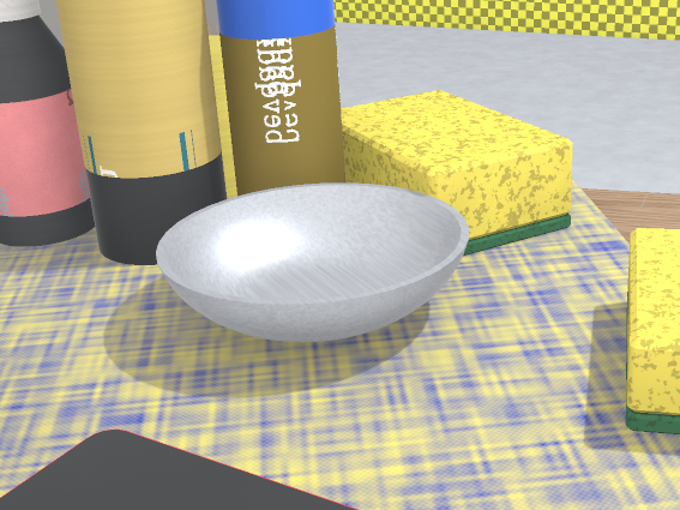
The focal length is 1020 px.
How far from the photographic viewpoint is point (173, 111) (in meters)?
0.42

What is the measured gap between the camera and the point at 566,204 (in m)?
0.45

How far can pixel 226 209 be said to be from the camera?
42.4 cm

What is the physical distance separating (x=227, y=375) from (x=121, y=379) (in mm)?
37

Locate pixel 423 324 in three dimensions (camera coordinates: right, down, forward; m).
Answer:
(0.031, 0.026, 0.379)

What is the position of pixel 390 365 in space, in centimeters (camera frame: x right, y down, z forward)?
(1.7, 3.8, 35.3)

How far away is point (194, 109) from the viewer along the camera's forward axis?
16.96 inches

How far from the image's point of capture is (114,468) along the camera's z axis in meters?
0.29

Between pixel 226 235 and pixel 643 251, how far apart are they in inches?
6.58

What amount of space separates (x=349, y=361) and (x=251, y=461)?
6.4 cm

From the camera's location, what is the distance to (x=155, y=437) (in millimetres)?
321

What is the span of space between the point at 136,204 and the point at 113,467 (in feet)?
0.54

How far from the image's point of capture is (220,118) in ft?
1.65

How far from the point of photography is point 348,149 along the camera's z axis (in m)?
0.48

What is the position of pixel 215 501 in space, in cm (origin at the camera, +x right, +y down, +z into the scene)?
(-3.3, 6.6, 27.6)

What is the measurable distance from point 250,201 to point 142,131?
52mm

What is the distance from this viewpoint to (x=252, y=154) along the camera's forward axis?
444 millimetres
